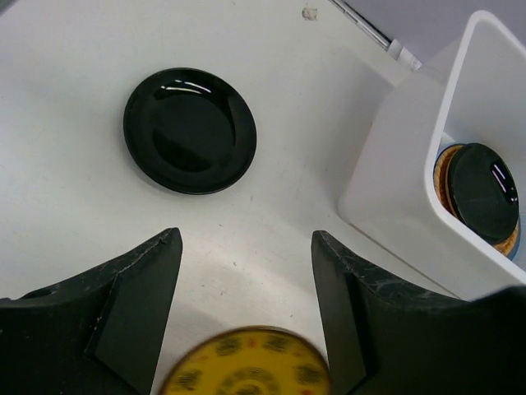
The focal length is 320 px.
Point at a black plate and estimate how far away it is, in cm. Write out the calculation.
Pixel: (191, 127)
Edges: (124, 131), (255, 131)
Span in the image = 255 - 124 = 131 px
Actual span ≈ 14.7 cm
Depth = focal length × actual span / span in the image = 320 × 14.7 / 131 = 35.9 cm
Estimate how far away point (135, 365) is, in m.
0.098
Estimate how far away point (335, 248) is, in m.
0.117
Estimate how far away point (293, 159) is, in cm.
42.8
